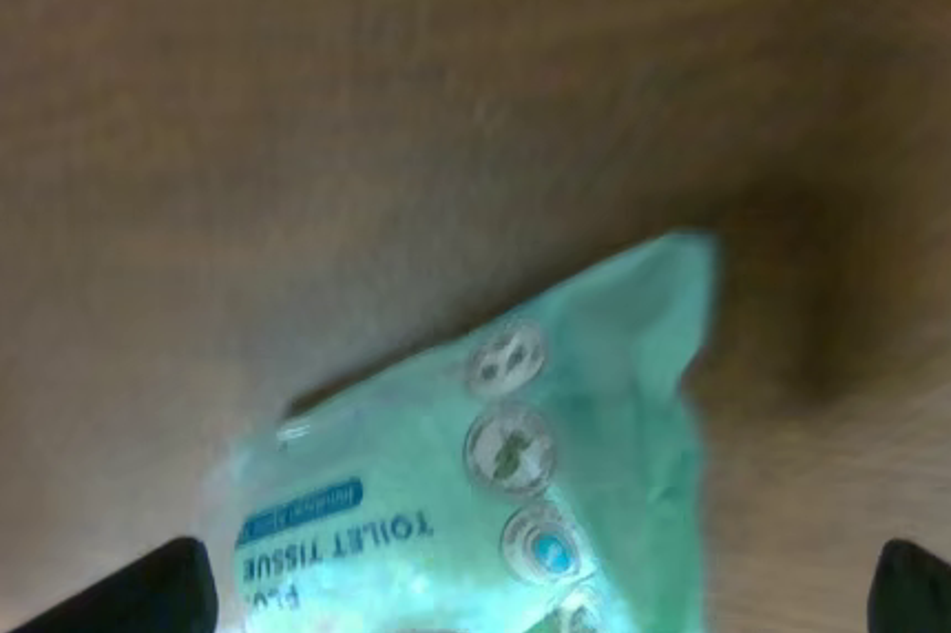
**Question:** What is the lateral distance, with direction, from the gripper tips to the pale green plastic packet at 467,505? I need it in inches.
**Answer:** left 0.4 in

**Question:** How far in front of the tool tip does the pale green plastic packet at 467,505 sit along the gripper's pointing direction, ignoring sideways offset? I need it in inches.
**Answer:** 0.7 in

